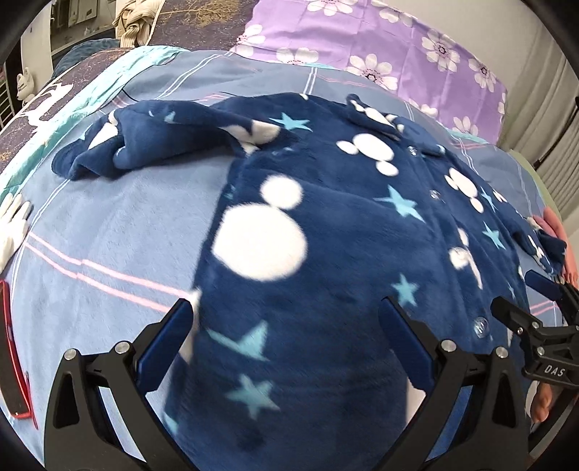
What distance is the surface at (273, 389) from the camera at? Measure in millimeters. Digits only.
100
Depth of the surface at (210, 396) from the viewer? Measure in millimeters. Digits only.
92
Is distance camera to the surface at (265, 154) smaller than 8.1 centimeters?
no
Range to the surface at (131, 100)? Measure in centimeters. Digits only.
32.0
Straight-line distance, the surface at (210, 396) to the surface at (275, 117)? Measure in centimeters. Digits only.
29.3
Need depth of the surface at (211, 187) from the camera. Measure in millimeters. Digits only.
194
